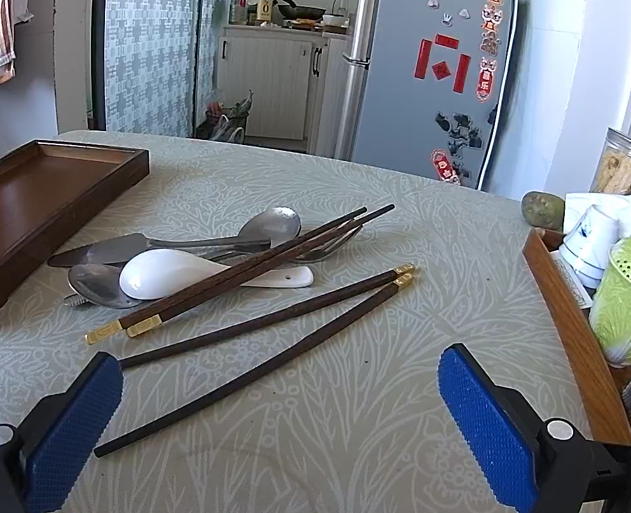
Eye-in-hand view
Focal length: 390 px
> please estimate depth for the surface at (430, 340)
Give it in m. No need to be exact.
About 0.25 meters.
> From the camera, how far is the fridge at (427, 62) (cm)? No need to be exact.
Depth: 83 centimeters.
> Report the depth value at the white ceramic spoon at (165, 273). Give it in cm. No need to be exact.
Somewhere near 23 centimeters.
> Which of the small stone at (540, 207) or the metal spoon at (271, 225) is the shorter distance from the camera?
That would be the metal spoon.
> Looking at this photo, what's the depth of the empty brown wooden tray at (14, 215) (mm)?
Depth: 276 millimeters.
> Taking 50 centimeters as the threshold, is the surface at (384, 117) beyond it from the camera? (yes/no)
Yes.
